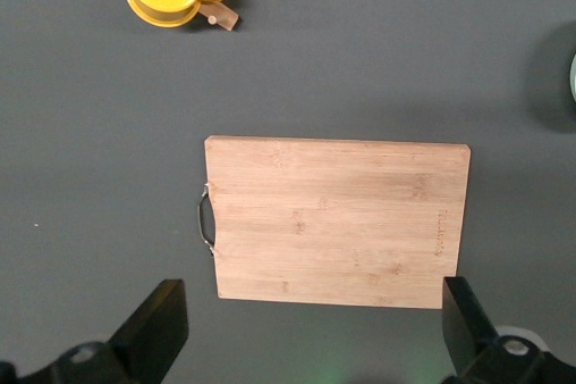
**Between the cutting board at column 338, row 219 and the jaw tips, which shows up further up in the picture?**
The cutting board at column 338, row 219 is further up in the picture.

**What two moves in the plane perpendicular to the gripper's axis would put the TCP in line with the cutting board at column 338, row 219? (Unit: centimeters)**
You'd move 0.3 centimeters right and 7.8 centimeters down.

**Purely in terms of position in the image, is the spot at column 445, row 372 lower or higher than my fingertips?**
In the image, the spot at column 445, row 372 appears lower than the fingertips.

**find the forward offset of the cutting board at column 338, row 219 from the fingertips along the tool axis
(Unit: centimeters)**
40.5 centimeters in the pointing direction.

